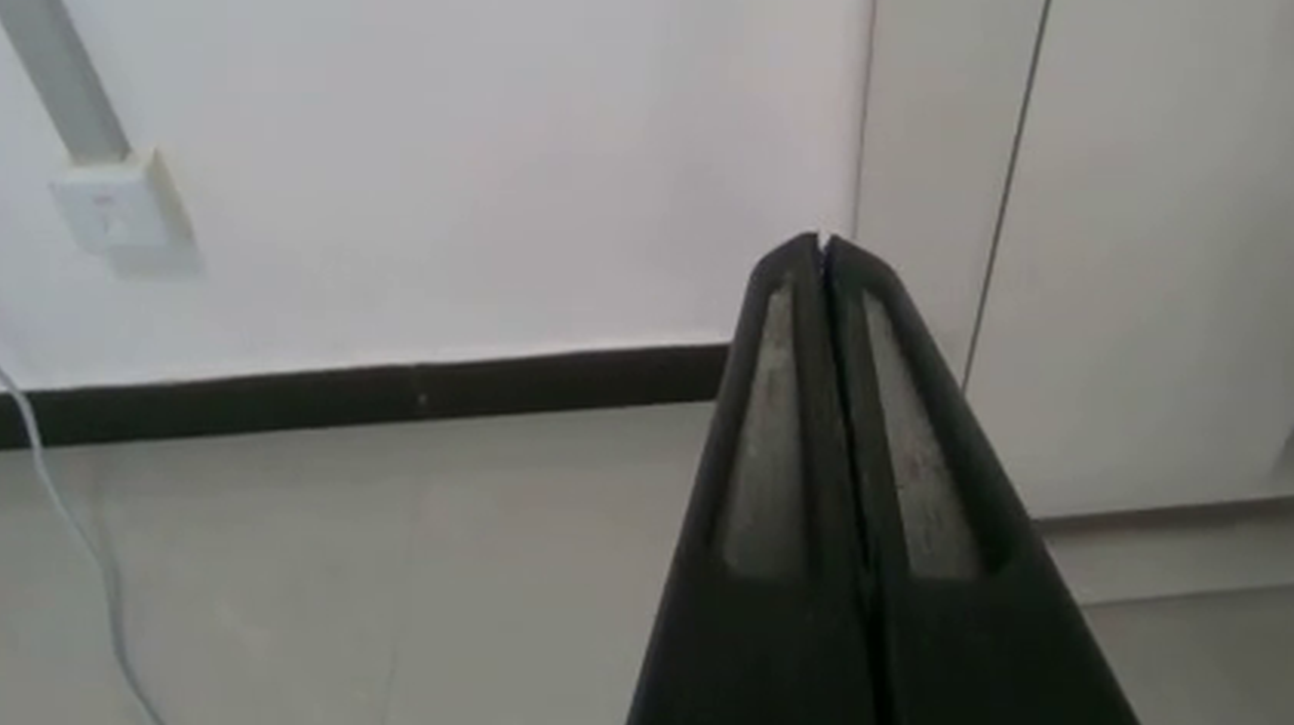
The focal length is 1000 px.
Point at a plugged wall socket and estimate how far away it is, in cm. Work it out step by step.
Location: (118, 198)
Edge pixels: (66, 220), (174, 195)
Size in the image = √((174 − 66)² + (220 − 195)²) = 111 px
True size ≈ 8.1 cm
Distance = focal length × true size / size in the image = 1000 × 8.1 / 111 = 73.0 cm
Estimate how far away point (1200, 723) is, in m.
0.797
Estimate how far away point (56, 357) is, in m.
0.864
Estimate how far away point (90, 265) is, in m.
0.814
